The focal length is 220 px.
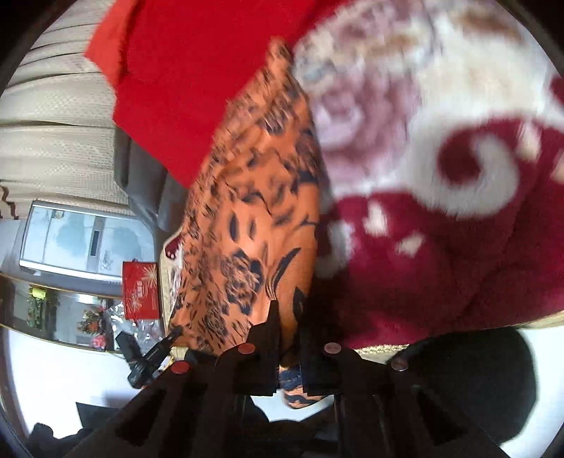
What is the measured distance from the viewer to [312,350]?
0.281ft

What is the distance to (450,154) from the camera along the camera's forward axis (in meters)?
0.086

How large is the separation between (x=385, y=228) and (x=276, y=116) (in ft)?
0.606

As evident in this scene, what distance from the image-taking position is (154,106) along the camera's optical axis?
47.8 centimetres

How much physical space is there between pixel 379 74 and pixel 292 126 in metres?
0.103

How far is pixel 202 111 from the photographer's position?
467 millimetres

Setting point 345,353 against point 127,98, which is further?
point 127,98

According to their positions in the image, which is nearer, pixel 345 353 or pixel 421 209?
pixel 345 353

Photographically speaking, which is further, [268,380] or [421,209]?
[421,209]

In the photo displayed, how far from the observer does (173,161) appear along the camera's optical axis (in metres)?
0.619

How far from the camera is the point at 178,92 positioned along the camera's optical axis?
431 mm

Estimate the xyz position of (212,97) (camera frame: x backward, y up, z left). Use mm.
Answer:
(-430, 367, 178)

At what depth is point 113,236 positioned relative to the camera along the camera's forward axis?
4.002ft

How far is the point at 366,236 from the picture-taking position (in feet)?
0.436

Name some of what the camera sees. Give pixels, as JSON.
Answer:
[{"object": "glass table", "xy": [71, 317]}]

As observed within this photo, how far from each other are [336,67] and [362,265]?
206mm

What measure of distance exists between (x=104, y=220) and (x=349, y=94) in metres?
1.726

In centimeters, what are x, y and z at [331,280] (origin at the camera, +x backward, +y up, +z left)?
(-15.0, -2.6, -3.3)
